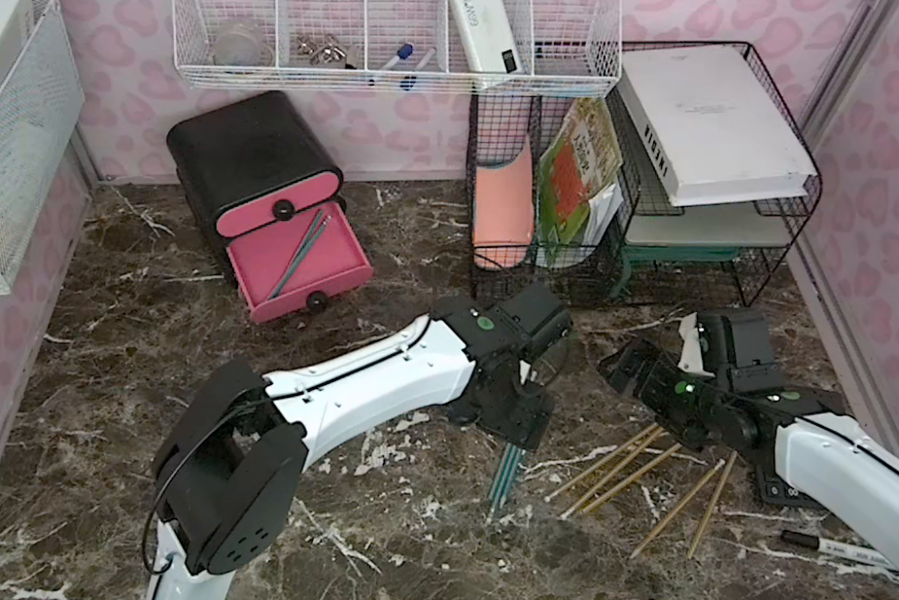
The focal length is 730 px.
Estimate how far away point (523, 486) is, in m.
0.896
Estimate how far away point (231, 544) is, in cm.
49.3
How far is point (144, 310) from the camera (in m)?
1.069
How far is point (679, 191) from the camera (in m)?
0.894
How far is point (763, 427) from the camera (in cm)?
63.1
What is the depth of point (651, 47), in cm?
106.7
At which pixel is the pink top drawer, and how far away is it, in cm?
(323, 187), 100.3 cm
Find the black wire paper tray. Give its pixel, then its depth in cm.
(716, 162), 90.3 cm
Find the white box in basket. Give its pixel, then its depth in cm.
(480, 6), 92.7 cm
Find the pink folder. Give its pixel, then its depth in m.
(503, 202), 1.160 m
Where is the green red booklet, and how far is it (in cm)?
(581, 178), 103.7 cm
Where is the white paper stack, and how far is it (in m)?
(708, 123), 0.951 m
